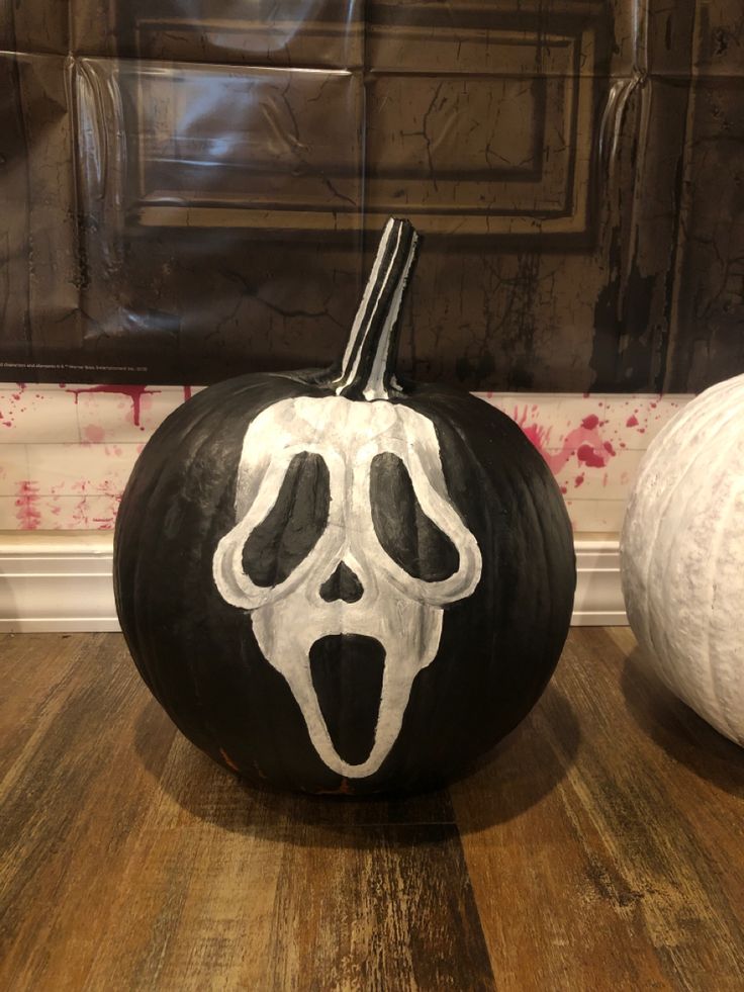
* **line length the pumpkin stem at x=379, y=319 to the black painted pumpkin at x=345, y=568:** 187 mm.
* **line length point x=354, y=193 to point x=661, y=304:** 280 mm.
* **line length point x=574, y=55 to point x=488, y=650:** 525 mm.
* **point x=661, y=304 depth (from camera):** 1095 mm.
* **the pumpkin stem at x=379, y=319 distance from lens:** 855 mm.
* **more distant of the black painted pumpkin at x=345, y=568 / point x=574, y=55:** Point x=574, y=55.
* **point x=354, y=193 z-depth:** 1055 mm.
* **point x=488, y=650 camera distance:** 794 mm.
